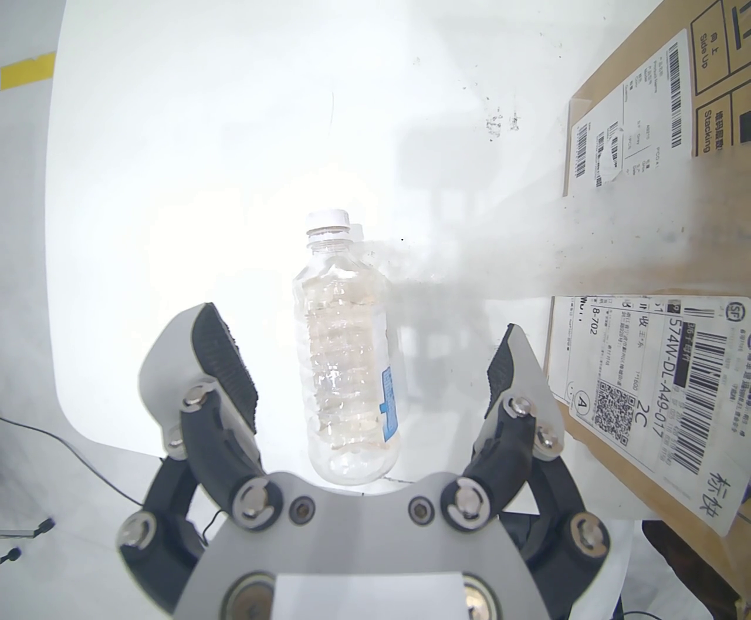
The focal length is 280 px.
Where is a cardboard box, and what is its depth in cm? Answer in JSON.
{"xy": [650, 106], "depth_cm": 11.3}
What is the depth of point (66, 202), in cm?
24.4
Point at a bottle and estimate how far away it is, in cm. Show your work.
Pixel: (340, 296)
Opposite edges: (332, 209), (356, 484)
Span in pixels = √((356 - 332)² + (484 - 209)²) = 276 px
Actual span ≈ 18.0 cm
Depth = focal length · actual span / span in pixels = 280 · 18.0 / 276 = 18.3 cm
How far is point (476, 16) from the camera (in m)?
0.191
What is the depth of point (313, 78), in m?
0.209
